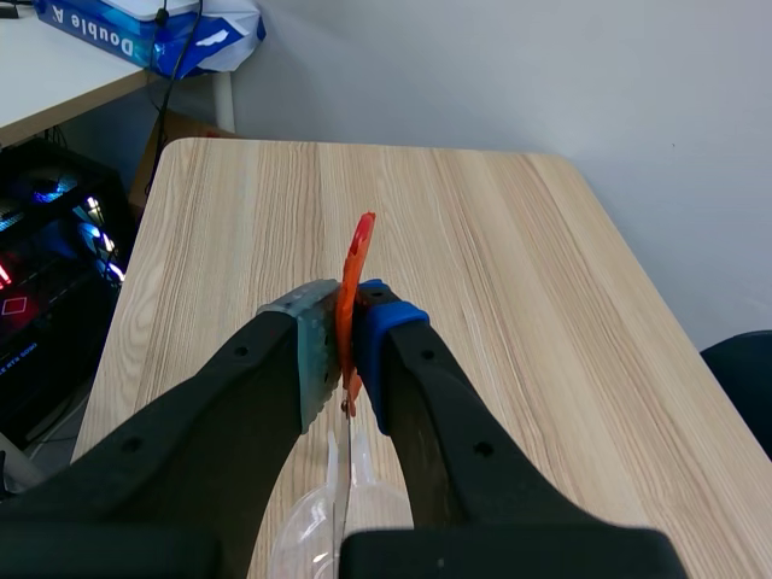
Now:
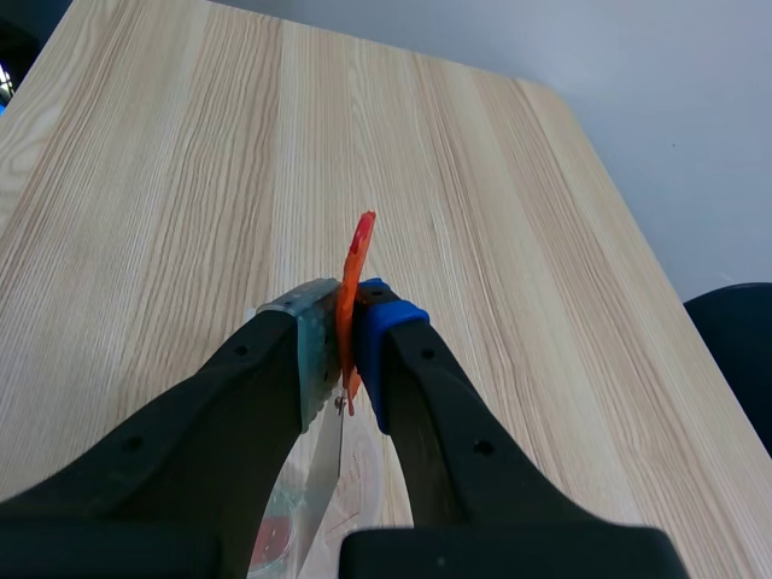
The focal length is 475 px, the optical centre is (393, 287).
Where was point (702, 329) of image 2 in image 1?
[721, 375]
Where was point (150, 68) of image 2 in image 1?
[221, 214]
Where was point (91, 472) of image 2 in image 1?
on the gripper
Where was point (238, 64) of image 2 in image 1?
[287, 195]
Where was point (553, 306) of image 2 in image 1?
[575, 375]
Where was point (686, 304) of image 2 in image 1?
[703, 353]
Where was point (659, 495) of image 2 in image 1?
[684, 540]
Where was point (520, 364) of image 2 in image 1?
[549, 433]
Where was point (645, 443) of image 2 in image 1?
[668, 493]
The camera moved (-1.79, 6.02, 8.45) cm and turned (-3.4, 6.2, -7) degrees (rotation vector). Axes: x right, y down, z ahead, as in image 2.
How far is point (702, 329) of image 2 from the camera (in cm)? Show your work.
In image 1: (721, 375)
Lens distortion: small
Corrected for the turn = (721, 375) rotated by (3.4, -6.2, 7) degrees = (637, 375)
Shift in x = 637 - 702 = -65 px
Pixels from centre = 637 - 393 = 244 px
Depth = (focal length · move right - pixels from centre · move ahead) / shift = (475 · (-1.79) - 244 · 8.45) / (-65) = (-850.25 - 2061.8) / (-65) = -2912.05 / (-65) = 44.8 cm
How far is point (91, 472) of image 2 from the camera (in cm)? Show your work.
In image 1: it moves with the camera, so can't triangulate
Depth by eye ≈ 5.8 cm
